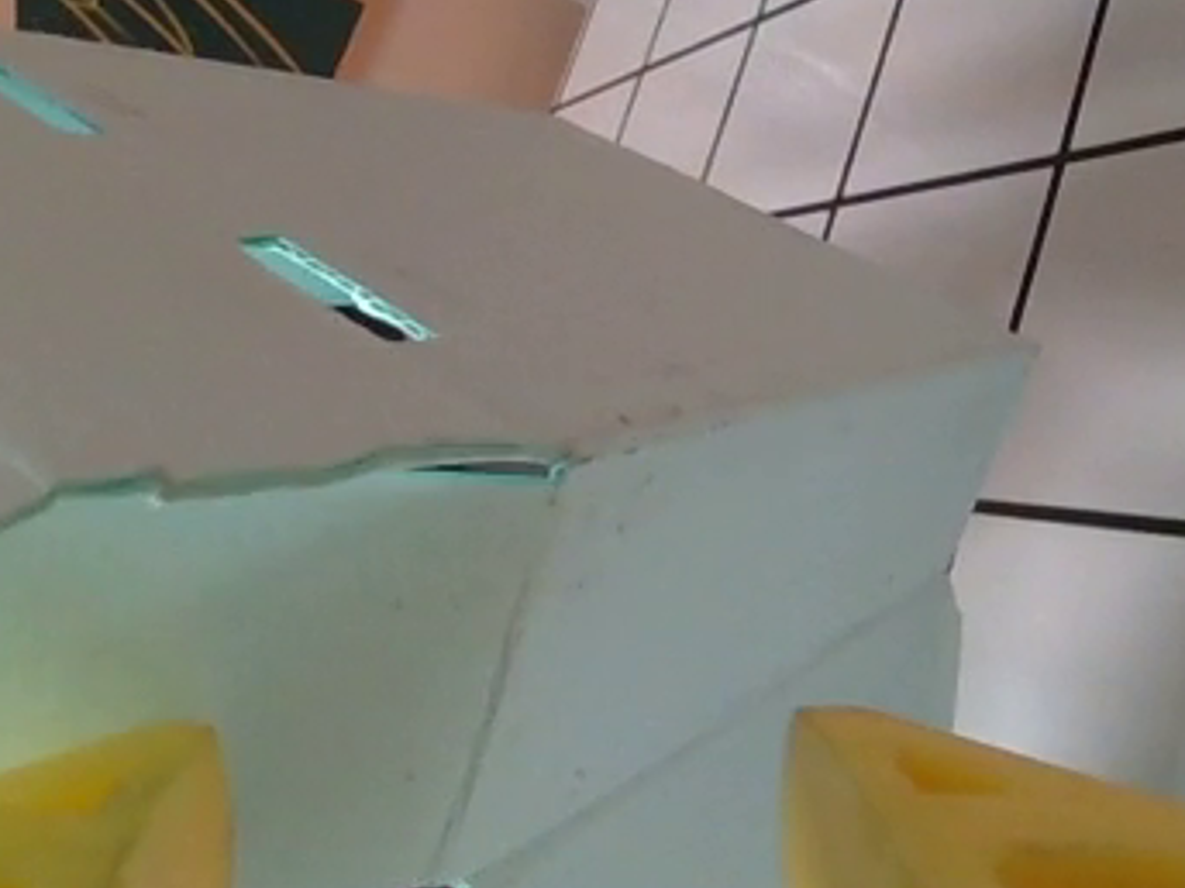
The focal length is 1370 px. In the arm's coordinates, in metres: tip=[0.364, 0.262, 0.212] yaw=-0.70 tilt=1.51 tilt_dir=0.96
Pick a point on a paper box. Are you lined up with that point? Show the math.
Paper box: at (421, 445)
Spot straight below the gripper: (501, 788)
Error right in the picture ≈ 0.011 m (measured parallel to the ground, though from here the point appears left of the landing spot)
Error up in the picture ≈ 0.017 m
Picture right, in the arm's axes = (cos(yaw), sin(yaw)) = (cos(-0.70), sin(-0.70)) = (0.765, -0.644)
Picture up, in the arm's axes = (-sin(yaw), cos(yaw)) = (0.644, 0.765)
Move = error right · picture right + error up · picture up = 0.011 · (0.765, -0.644) + 0.017 · (0.644, 0.765) = (0.019, 0.006) m
Goal = tip + move = (0.364, 0.262) + (0.019, 0.006) = (0.383, 0.268) m
Distance to move = √(0.019² + 0.006²) = 0.01992 m
Lined up (within 0.02 m)? 0.01992 < 0.02, so yes
